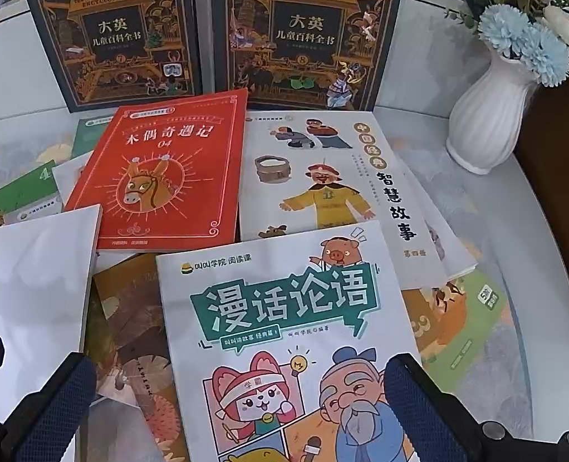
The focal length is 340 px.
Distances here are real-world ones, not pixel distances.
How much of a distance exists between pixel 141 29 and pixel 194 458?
1.399 feet

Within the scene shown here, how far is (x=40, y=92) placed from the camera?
1.267 feet

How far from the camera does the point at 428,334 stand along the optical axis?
0.819 feet

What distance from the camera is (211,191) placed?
285mm

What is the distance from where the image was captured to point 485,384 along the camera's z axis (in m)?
0.237

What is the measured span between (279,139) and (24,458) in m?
0.331

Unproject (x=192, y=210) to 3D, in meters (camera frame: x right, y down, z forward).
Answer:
(-0.074, -0.017, 0.271)

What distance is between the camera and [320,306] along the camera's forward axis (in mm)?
230

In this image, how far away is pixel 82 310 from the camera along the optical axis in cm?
20.9

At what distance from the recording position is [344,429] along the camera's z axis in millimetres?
196

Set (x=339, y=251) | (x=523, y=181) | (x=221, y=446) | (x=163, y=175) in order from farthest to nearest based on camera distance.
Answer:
(x=523, y=181) → (x=163, y=175) → (x=339, y=251) → (x=221, y=446)

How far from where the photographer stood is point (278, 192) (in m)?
0.296

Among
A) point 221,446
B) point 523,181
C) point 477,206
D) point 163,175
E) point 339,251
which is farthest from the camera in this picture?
point 523,181

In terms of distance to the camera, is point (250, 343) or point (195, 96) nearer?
point (250, 343)

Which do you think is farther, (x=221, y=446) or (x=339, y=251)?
(x=339, y=251)

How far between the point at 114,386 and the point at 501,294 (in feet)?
1.114

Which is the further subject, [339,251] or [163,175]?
[163,175]

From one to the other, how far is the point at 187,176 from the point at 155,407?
0.196 m

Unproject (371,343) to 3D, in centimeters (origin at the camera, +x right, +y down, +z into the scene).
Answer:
(6.2, 7.6, 22.3)

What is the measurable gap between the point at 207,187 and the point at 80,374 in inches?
8.54

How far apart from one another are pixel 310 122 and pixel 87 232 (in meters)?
0.254

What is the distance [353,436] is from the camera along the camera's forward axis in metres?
0.194

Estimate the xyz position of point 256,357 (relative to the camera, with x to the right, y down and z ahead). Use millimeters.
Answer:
(-16, 81, 210)
